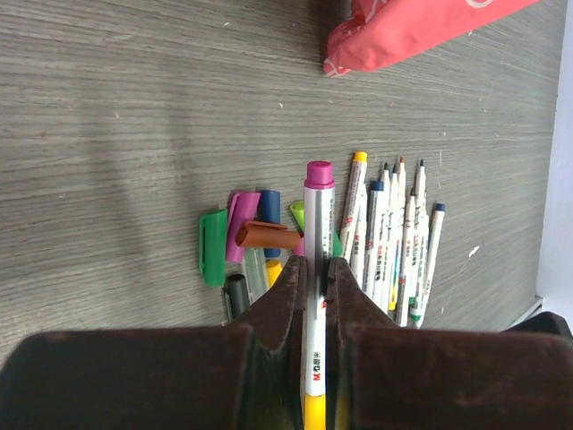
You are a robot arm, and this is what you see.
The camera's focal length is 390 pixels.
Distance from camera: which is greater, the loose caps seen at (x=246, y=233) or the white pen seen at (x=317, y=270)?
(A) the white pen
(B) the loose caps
B

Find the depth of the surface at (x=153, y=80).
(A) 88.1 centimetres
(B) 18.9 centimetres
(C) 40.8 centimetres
B

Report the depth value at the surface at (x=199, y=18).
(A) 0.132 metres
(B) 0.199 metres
B

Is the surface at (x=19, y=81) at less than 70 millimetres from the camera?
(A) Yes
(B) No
B

